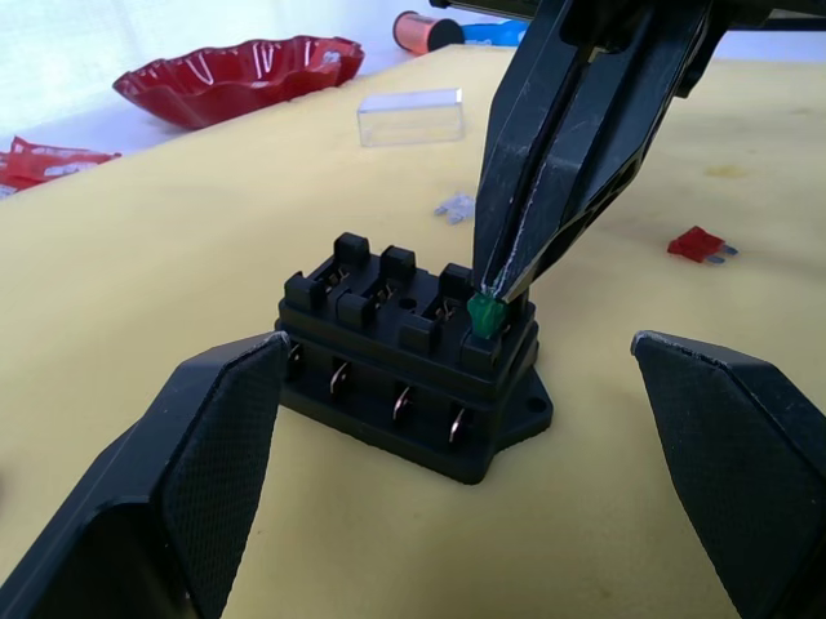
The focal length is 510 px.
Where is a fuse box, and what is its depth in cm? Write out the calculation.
Pixel: (409, 366)
Edges: (281, 300), (552, 411)
Apparent size = √((552 − 281)² + (411 − 300)²) = 293 px
Real size ≈ 7.9 cm
Distance = focal length × real size ÷ apparent size = 510 × 7.9 ÷ 293 = 13.8 cm
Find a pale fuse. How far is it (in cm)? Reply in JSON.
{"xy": [454, 205], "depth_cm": 24.7}
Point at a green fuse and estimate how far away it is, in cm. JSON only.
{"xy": [485, 315], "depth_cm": 11.9}
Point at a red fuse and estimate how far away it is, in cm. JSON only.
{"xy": [697, 244], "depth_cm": 19.7}
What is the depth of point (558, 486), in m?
0.117
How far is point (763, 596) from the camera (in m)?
0.063
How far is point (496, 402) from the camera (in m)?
0.122
